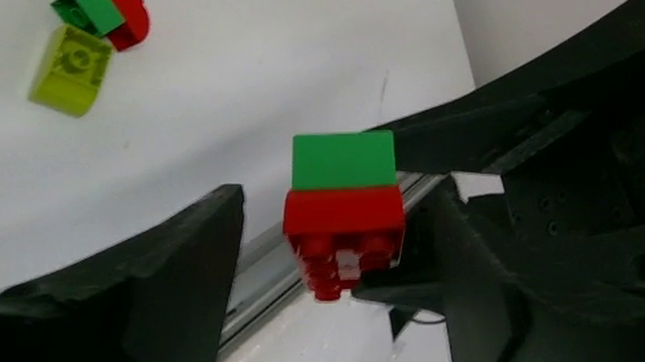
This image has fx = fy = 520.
**Question:** Would light from a torch held at the green brick seen at 353,159 have to travel right or left across the picture to reach the green lego seen at 77,57?
**Answer:** left

**Question:** If the green brick seen at 353,159 were shoved sideways into the green lego seen at 77,57, which side of the green brick seen at 353,159 would take the hit, right or left, as the camera sees it?
**Answer:** left

